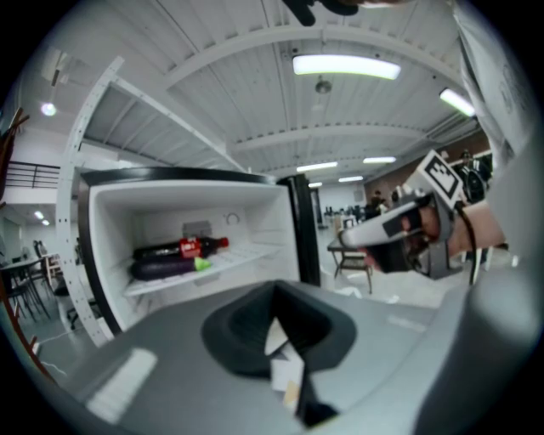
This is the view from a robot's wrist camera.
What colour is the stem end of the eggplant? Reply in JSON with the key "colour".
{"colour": "green"}
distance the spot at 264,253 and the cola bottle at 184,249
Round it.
0.2 meters
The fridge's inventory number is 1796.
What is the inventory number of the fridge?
1796
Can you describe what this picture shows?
A fisheye view from a gripper shows an open small fridge holding a dark bottle with a red label and an eggplant, in a large workshop-like room with a white ceiling and bright strip lights.
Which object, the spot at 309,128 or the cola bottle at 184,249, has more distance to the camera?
The spot at 309,128
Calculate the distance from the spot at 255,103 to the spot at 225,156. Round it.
1.2 meters
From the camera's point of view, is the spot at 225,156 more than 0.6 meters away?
Yes
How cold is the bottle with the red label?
Can't tell from a photo.
